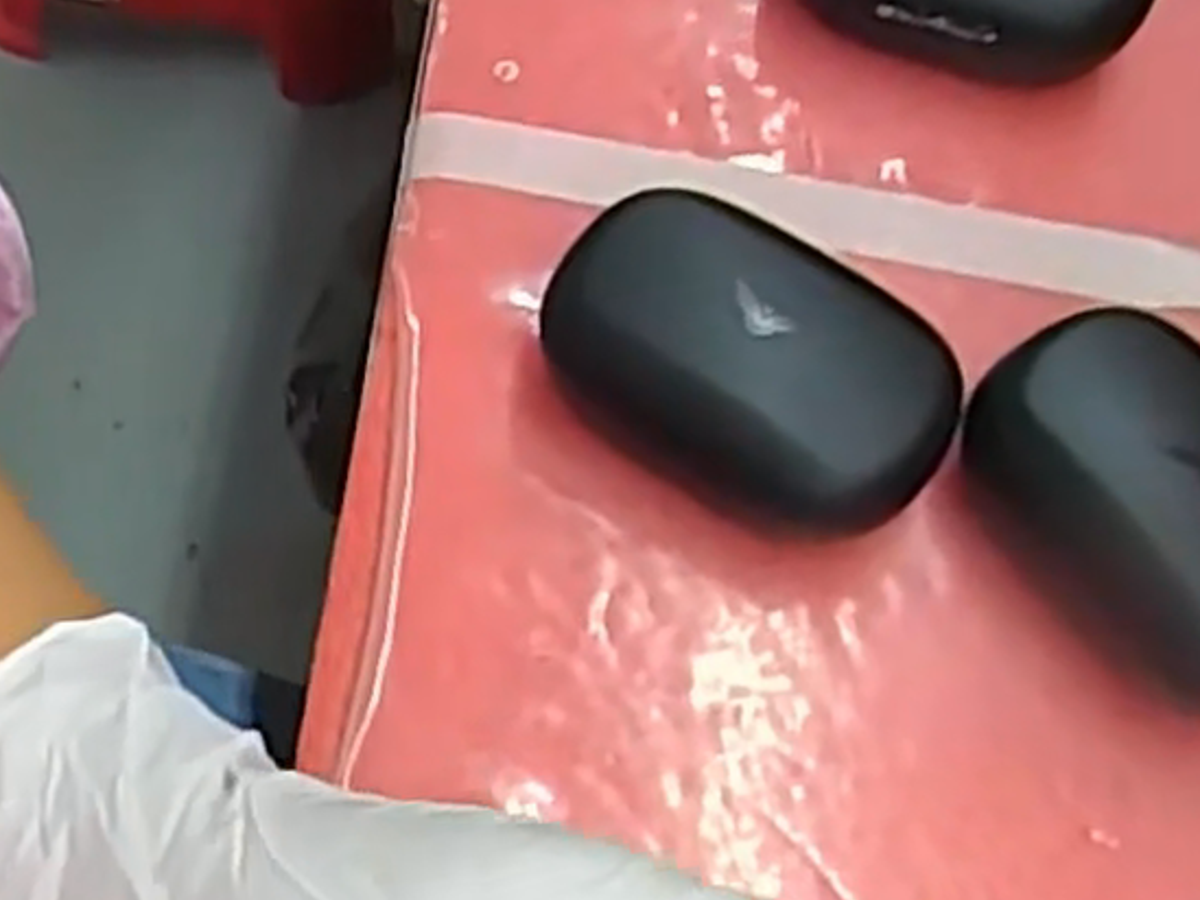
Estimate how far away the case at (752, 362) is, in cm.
33.3
